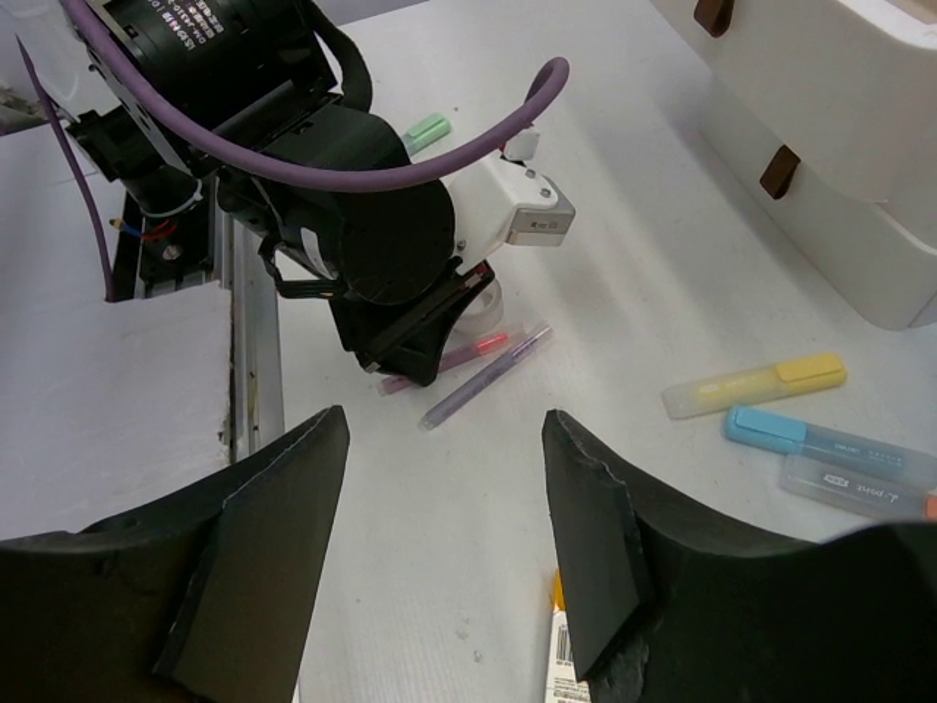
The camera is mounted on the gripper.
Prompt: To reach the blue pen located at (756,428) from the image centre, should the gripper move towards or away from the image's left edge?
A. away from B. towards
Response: A

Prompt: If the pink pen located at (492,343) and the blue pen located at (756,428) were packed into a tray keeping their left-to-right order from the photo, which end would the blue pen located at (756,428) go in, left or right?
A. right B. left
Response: A

